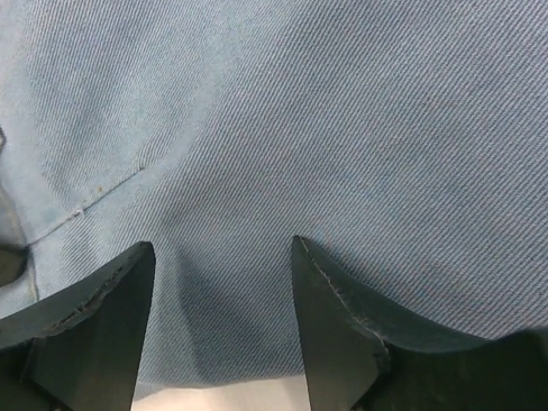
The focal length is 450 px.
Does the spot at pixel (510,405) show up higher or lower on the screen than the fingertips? lower
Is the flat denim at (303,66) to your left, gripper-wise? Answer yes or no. no
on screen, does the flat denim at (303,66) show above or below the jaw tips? above
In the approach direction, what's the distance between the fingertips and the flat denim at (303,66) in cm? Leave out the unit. 2.9
